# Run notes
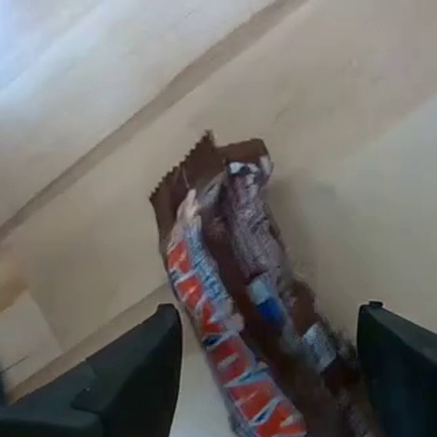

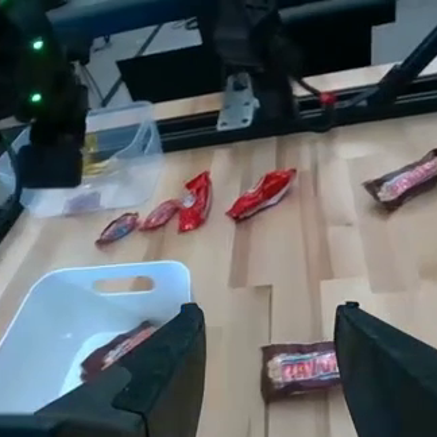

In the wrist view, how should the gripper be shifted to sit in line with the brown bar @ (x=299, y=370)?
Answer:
right by 3.8 centimeters, then down by 13.5 centimeters
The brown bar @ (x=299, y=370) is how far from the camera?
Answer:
31.4 centimeters
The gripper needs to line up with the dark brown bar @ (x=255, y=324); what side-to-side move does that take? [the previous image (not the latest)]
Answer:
left by 0.5 centimeters
